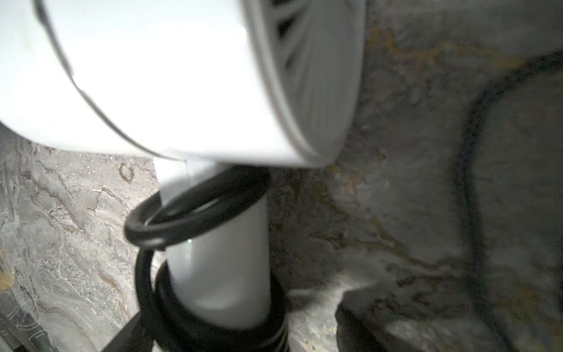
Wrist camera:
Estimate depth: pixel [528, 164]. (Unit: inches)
Roughly 2.8 inches from the viewpoint.

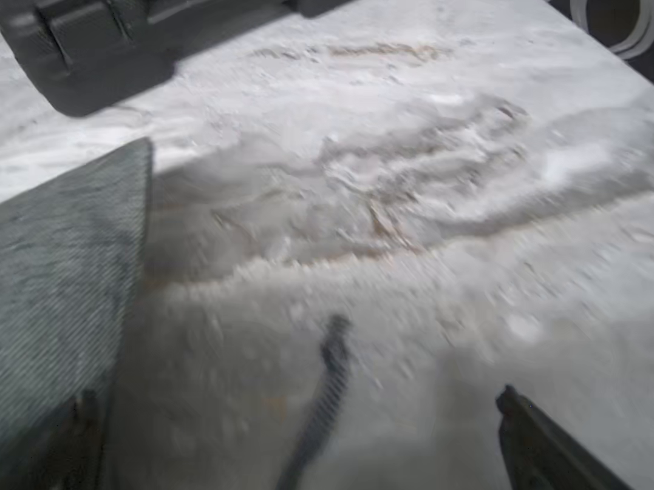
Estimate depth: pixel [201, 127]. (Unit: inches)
Roughly 8.6 inches from the viewpoint.

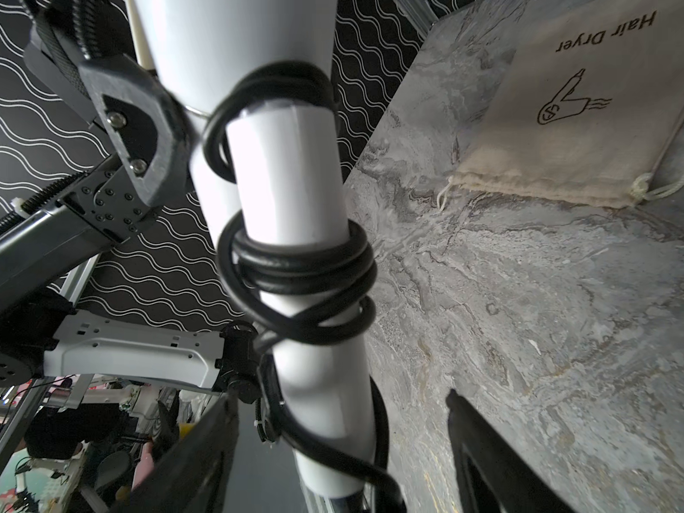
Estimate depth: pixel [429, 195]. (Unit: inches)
Roughly 17.5 inches from the viewpoint.

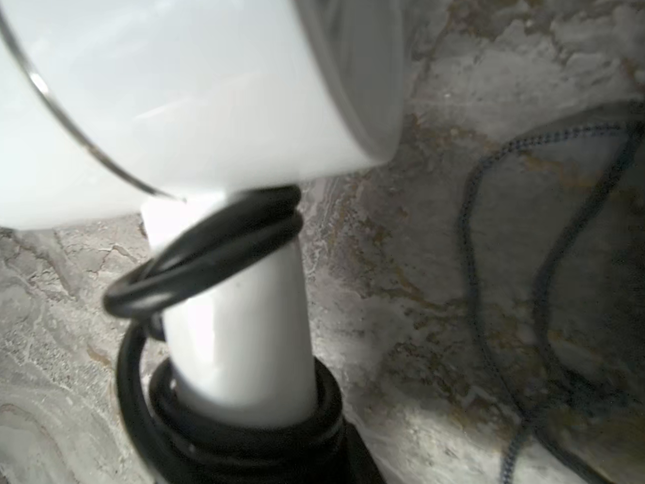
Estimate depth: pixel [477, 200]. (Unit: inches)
Roughly 4.8 inches from the viewpoint.

